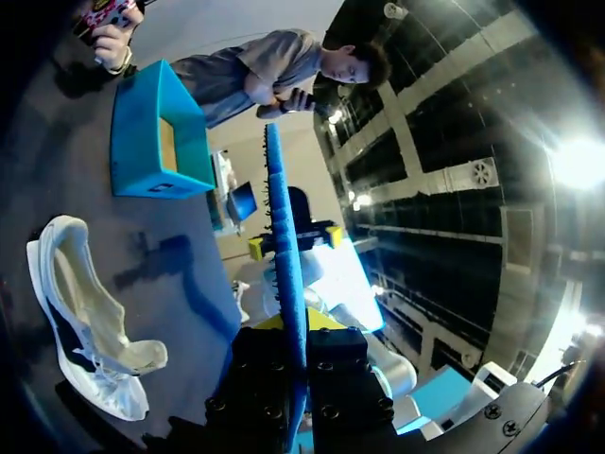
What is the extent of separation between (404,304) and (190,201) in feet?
18.80

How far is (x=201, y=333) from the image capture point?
20.07 inches

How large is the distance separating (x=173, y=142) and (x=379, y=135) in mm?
4623

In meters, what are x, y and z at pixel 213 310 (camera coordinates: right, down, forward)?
(-0.331, 0.298, 0.663)

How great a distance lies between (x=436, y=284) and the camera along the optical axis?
3.74 m

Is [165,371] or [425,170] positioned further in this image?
[425,170]

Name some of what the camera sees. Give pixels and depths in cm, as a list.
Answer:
- insole [285,246]: 7.3 cm

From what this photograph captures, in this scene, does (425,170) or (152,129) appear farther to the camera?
(425,170)

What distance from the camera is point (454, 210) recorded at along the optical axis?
298.9cm

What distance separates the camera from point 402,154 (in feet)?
12.17

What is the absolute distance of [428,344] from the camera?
13.202 feet

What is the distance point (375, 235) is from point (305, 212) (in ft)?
18.10

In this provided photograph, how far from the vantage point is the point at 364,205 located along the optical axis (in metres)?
5.62

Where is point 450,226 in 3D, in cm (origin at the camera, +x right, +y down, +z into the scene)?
(296.4, -10.1, 316.1)

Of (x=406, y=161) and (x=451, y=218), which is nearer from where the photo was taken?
(x=451, y=218)

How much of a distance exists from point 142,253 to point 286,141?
98.92 inches

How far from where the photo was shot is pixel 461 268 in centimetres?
303.8

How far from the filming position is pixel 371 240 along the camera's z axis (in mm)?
5679
